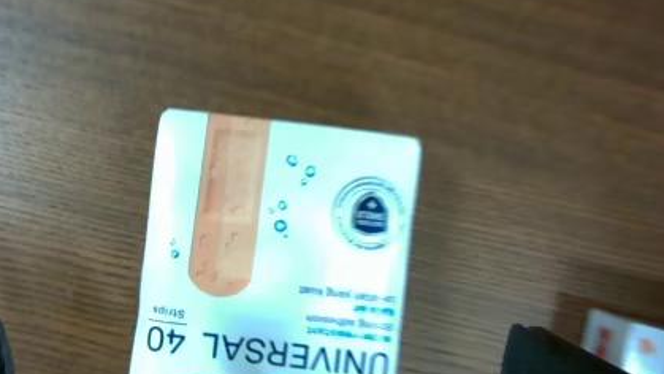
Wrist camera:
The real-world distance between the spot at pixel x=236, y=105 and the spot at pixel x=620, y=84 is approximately 14.9 centimetres.
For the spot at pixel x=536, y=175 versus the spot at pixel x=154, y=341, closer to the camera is the spot at pixel x=154, y=341.
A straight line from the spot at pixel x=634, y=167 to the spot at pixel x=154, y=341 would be 18.7 centimetres long.
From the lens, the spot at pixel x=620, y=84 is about 21.2 centimetres away.
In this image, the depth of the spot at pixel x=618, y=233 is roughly 21.0 centimetres.
